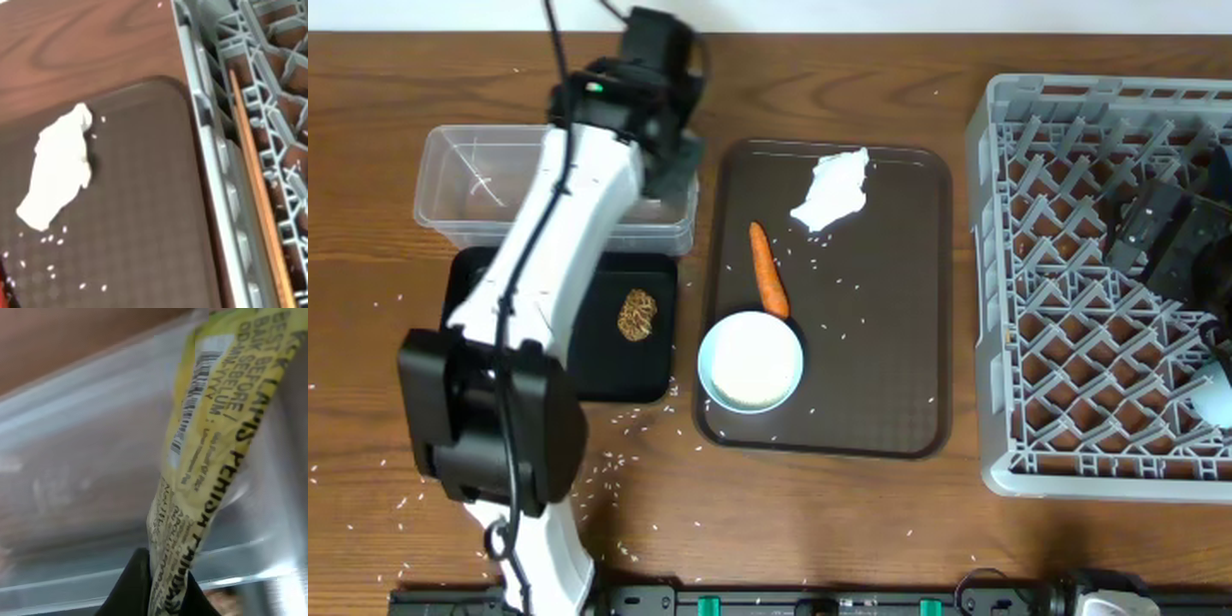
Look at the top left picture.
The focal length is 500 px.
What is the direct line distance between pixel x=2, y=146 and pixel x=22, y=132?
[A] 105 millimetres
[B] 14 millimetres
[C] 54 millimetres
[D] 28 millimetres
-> [D]
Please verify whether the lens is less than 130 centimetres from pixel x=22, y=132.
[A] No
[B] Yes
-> [B]
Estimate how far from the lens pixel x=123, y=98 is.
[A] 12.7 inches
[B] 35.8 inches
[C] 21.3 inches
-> [C]
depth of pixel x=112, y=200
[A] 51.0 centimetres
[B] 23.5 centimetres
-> [A]
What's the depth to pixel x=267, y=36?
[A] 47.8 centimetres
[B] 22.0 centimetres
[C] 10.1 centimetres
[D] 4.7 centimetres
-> [A]
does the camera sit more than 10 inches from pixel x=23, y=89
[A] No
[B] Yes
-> [B]
